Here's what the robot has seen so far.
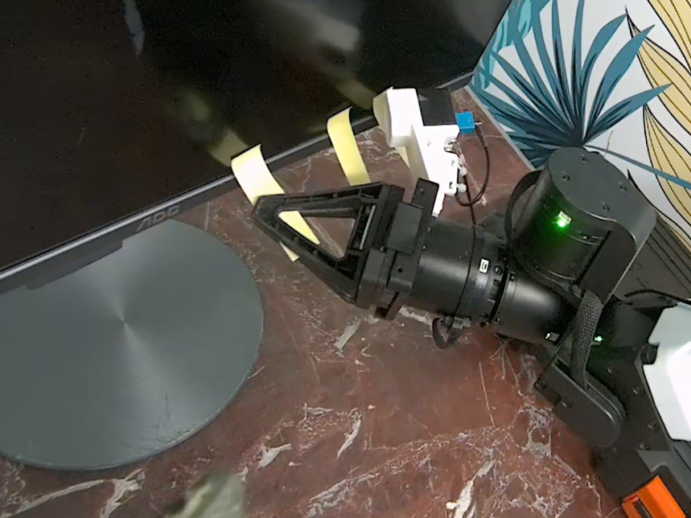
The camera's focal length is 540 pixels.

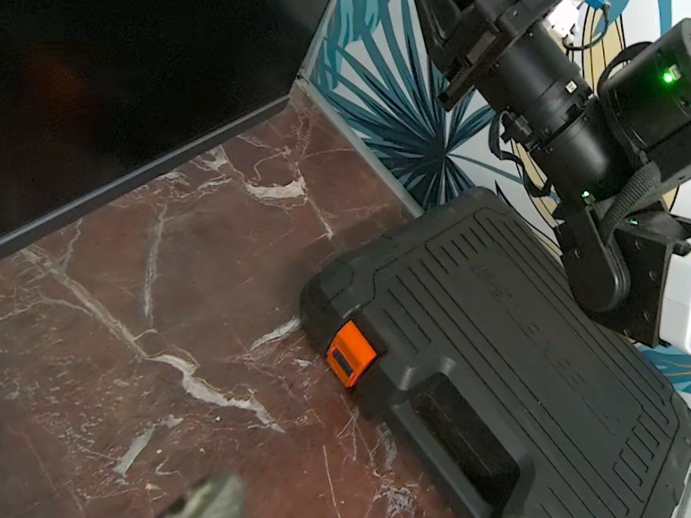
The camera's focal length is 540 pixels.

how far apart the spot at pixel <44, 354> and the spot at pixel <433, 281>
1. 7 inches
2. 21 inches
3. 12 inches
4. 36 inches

3. 12 inches

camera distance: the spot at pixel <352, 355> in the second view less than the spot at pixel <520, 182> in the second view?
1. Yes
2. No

1. Yes

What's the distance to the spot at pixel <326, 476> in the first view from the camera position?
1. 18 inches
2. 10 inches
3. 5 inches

1. 18 inches

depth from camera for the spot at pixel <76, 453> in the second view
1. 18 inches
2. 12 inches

1. 18 inches

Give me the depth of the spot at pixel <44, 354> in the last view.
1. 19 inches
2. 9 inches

1. 19 inches

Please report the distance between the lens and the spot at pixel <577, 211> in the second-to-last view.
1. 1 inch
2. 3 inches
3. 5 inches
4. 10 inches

4. 10 inches

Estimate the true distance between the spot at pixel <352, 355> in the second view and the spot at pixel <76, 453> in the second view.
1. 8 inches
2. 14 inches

1. 8 inches

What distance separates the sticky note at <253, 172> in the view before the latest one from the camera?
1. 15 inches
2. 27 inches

1. 15 inches

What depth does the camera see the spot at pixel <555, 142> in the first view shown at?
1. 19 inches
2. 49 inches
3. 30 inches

3. 30 inches

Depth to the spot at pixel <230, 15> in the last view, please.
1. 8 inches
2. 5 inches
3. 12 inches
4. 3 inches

3. 12 inches

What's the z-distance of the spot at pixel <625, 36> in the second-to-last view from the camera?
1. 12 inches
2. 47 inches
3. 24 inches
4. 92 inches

3. 24 inches

